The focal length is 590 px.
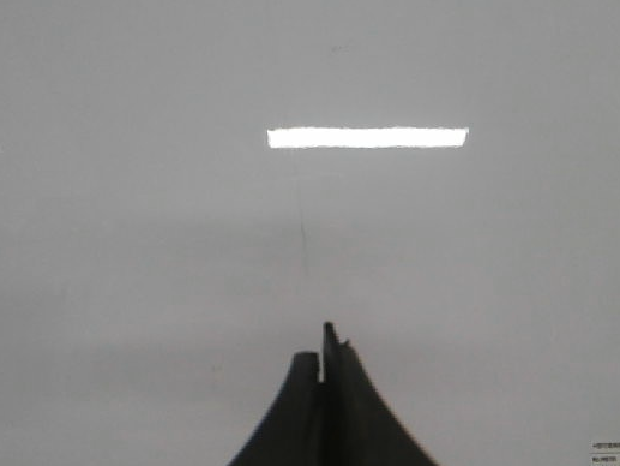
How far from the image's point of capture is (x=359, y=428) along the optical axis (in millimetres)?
83

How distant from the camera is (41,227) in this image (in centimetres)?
32.4

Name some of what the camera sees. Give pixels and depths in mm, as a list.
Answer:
- board [118,261]: 324 mm

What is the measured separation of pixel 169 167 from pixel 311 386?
240 millimetres

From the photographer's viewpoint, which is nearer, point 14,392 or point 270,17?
point 270,17

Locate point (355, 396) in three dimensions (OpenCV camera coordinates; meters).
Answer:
(0.007, 0.026, 0.092)

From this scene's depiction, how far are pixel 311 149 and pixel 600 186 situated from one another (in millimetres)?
153

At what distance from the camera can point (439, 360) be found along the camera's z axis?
324 mm

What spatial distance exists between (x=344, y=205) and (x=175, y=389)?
13.9 centimetres

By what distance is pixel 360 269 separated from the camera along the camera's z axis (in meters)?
0.32

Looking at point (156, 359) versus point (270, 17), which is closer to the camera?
point (270, 17)

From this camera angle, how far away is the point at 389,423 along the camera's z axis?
0.09 m

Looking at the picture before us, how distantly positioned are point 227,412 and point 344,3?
22.9 centimetres

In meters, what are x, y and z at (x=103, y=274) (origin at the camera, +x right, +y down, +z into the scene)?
(-0.113, 0.023, 0.325)

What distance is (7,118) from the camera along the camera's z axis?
1.045 feet

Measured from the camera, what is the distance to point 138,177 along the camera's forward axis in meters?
0.32

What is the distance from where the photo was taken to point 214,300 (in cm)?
32.2
